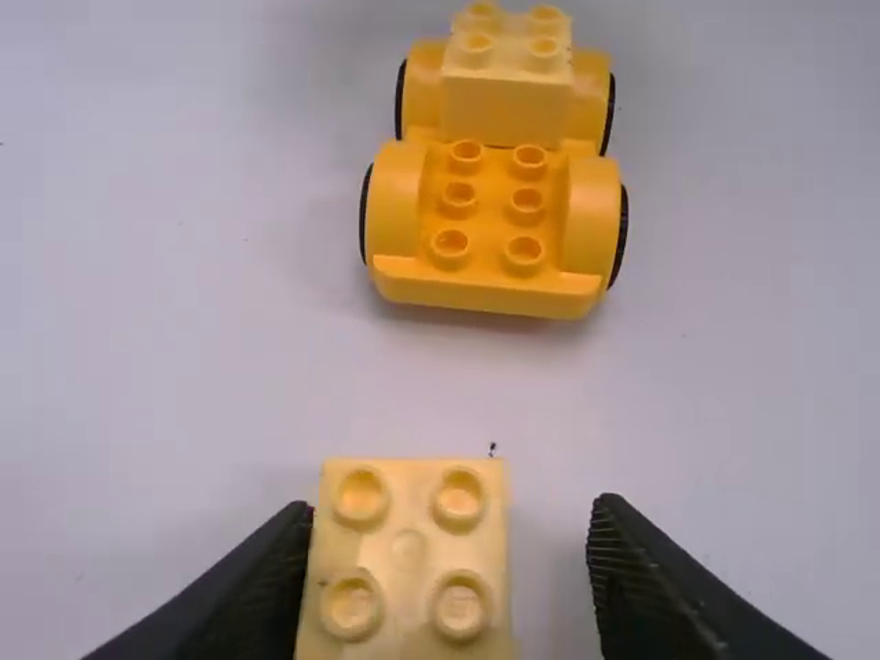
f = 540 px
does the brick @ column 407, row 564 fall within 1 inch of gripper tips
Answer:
Yep
